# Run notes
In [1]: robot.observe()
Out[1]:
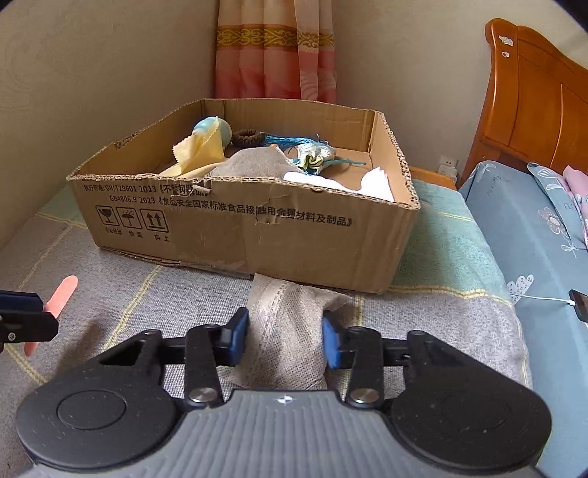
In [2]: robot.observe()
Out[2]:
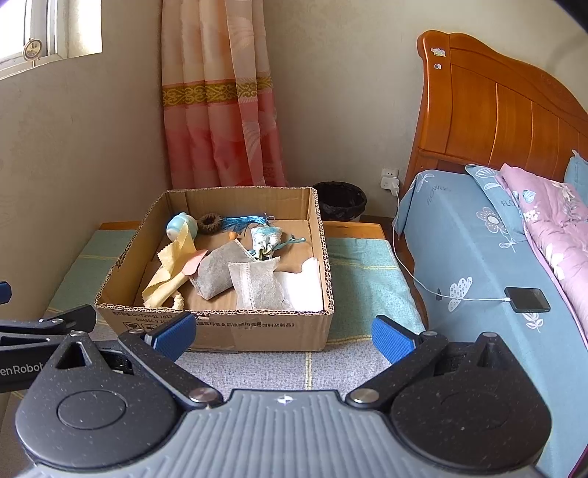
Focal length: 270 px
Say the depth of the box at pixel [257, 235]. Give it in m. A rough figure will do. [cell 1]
0.16
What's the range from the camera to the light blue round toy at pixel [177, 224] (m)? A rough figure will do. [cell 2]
0.37
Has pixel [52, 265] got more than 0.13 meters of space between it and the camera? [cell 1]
Yes.
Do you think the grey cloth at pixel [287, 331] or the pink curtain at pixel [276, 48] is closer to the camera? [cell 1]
grey cloth
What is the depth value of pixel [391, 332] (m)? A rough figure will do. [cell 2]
0.11
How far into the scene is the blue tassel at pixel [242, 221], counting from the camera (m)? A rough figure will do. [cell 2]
0.45
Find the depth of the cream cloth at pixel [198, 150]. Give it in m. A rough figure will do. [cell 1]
0.26
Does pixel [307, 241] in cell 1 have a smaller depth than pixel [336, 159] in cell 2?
Yes.
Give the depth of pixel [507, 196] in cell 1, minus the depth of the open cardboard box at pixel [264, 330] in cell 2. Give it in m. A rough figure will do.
0.33
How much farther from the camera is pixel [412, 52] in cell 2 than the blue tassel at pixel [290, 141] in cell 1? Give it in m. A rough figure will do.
0.47
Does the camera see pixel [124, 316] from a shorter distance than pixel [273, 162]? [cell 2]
Yes.
